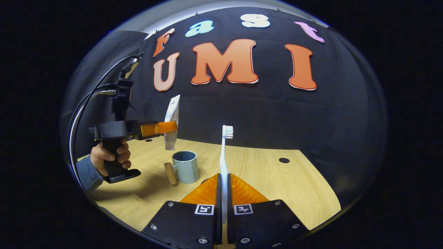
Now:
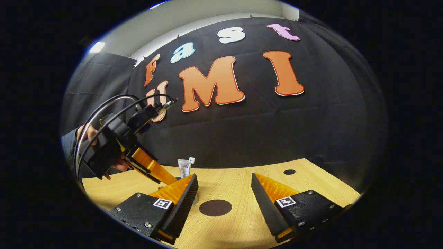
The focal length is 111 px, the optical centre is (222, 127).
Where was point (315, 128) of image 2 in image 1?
[316, 125]
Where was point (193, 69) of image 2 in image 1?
[210, 45]
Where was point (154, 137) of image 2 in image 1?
[157, 105]
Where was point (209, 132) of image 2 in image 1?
[215, 109]
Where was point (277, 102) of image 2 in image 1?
[288, 92]
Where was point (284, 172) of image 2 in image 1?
[279, 159]
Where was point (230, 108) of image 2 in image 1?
[241, 88]
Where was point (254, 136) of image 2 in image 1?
[258, 119]
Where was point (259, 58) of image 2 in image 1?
[280, 48]
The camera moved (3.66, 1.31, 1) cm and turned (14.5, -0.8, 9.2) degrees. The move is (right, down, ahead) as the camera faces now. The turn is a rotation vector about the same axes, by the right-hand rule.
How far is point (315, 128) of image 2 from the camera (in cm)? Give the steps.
In image 1: (316, 125)
Lens distortion: too large to triangulate
Estimated depth ≈ 40.1 cm
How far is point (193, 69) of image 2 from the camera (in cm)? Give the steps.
In image 1: (210, 45)
Lens distortion: too large to triangulate
Estimated depth ≈ 57.5 cm
